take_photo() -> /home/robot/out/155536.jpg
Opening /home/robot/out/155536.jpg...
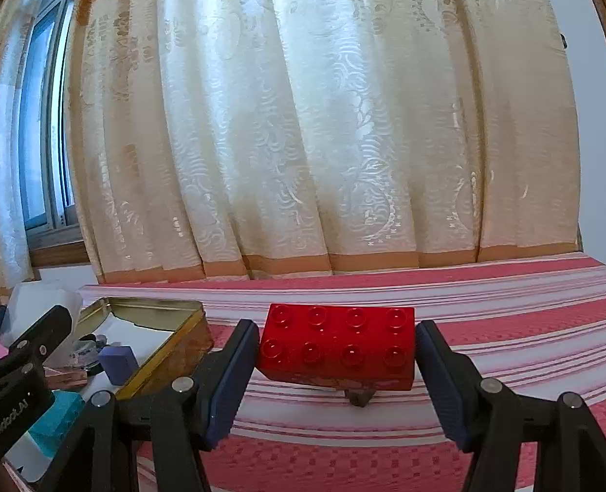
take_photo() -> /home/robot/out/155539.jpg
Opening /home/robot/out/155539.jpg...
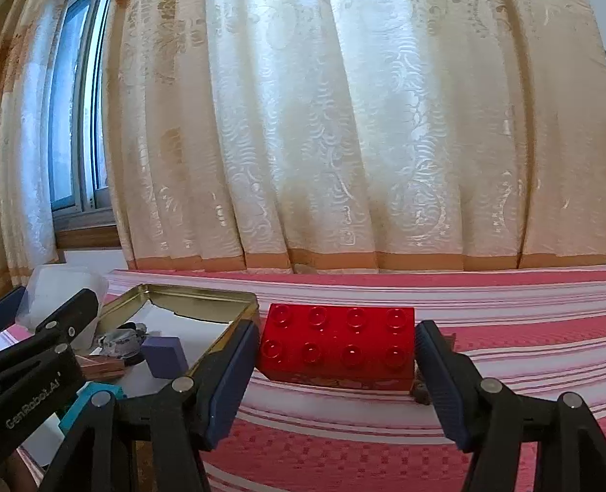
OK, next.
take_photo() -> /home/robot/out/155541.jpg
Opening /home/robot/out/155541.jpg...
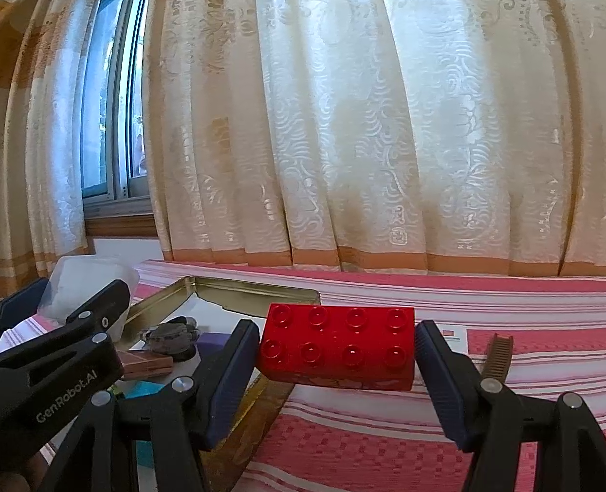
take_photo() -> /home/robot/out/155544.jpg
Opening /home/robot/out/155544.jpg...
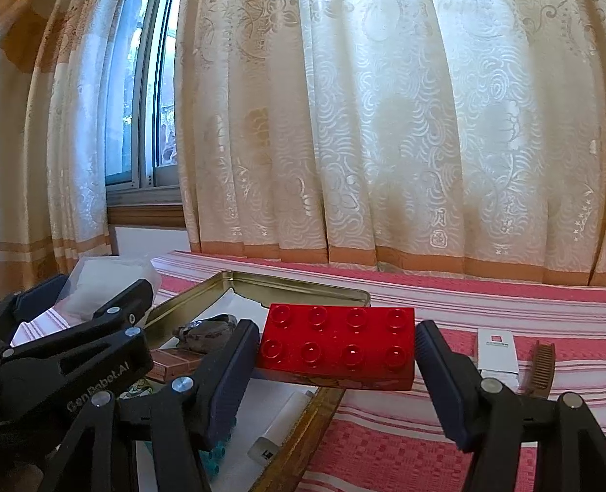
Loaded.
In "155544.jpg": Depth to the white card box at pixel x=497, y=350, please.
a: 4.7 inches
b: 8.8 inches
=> b
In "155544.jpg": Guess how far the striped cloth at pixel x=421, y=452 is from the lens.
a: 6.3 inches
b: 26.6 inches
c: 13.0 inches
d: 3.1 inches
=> a
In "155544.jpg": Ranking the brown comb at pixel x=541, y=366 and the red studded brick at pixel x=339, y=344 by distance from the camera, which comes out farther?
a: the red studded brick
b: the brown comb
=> b
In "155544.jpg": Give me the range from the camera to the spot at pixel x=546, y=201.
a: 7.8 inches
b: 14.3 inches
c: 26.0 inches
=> b
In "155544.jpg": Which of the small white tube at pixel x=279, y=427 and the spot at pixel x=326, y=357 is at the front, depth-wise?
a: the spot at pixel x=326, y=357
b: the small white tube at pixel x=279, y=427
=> a
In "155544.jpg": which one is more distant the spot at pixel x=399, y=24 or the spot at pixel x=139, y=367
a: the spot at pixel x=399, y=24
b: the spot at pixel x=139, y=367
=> a
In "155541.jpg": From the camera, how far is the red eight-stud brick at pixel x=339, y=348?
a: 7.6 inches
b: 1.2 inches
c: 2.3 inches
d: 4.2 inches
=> d
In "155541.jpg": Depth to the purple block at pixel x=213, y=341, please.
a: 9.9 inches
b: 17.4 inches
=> a
